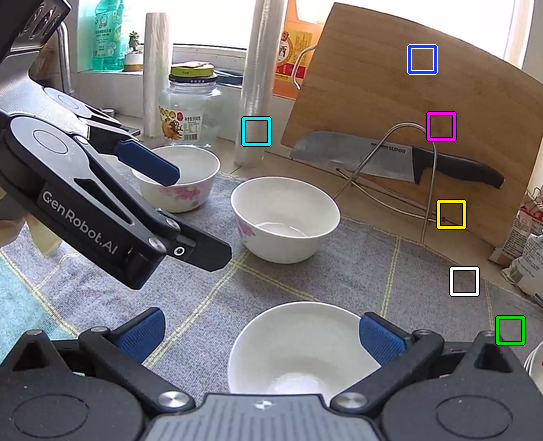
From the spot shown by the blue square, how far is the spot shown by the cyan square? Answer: 277 mm
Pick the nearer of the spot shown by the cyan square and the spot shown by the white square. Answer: the spot shown by the white square
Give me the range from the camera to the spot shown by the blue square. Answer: 338 mm
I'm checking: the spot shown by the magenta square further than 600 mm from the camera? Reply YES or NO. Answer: NO
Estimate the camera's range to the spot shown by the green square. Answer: 269 mm
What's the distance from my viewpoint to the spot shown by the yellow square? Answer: 351 mm
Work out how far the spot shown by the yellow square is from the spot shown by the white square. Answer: 90 mm
